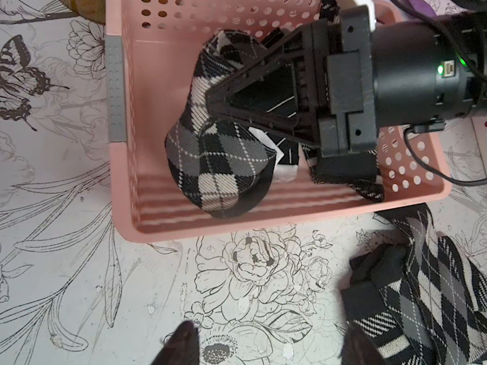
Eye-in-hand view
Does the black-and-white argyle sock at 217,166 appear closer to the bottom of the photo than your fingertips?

no

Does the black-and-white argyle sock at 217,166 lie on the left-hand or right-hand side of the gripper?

left

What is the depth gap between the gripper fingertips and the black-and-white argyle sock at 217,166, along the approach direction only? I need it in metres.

0.133

